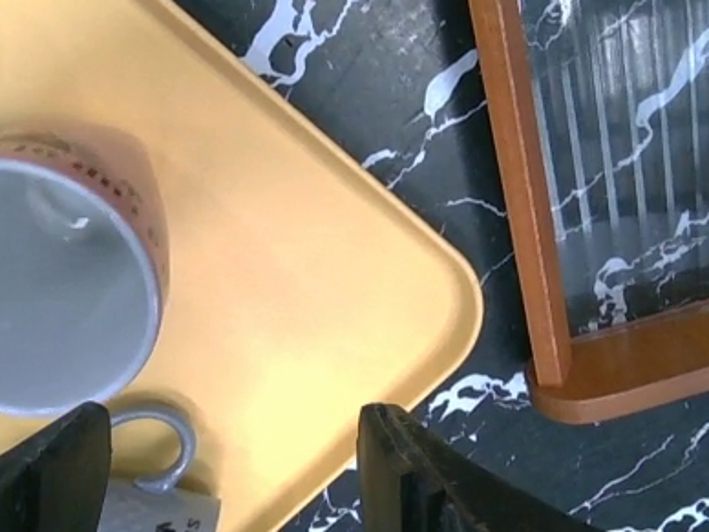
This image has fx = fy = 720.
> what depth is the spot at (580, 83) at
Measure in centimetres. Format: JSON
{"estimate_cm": 25.3}
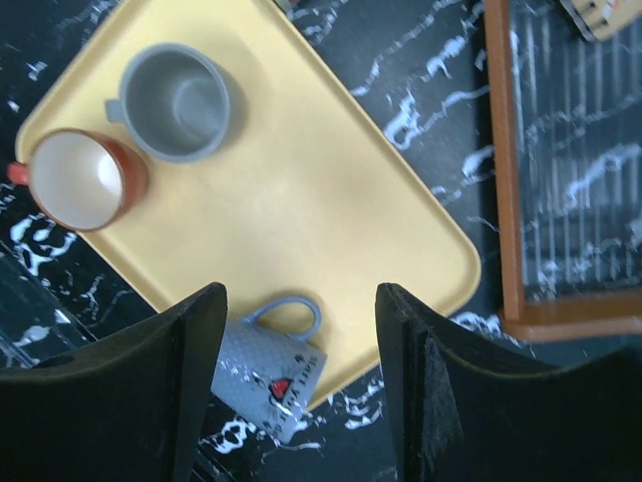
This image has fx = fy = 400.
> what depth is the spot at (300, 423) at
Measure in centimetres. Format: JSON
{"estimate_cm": 34.9}
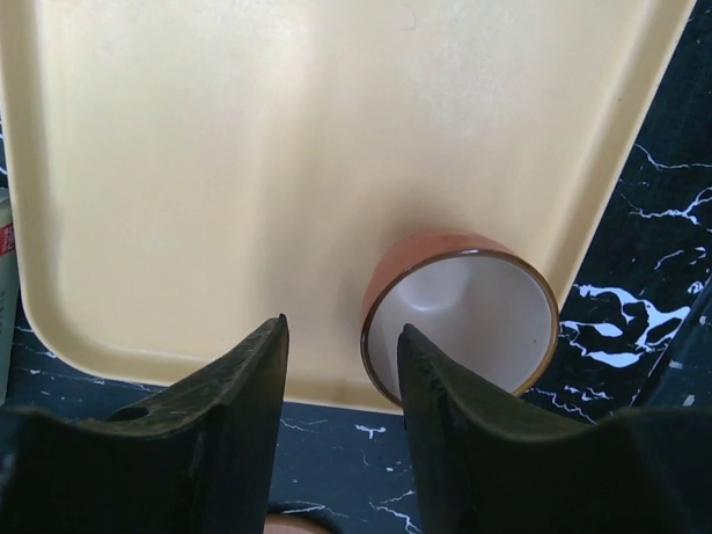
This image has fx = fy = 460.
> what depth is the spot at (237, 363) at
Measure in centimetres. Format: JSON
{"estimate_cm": 10.1}
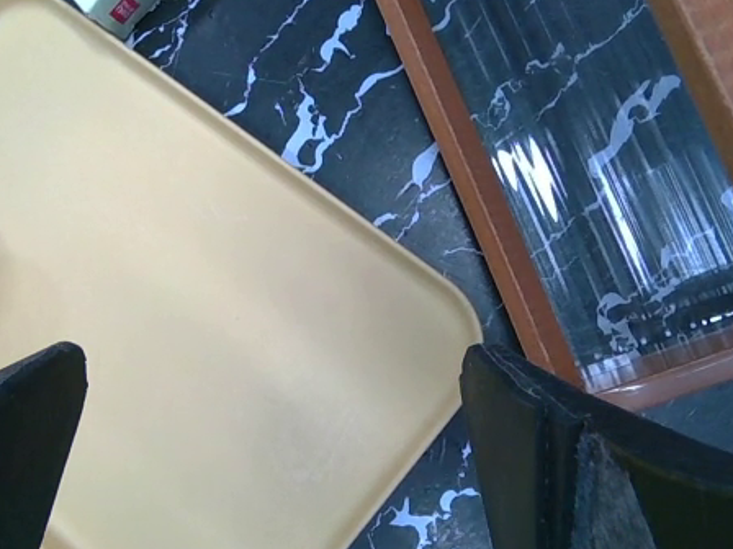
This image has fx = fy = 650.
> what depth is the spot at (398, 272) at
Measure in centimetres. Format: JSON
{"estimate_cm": 28.5}
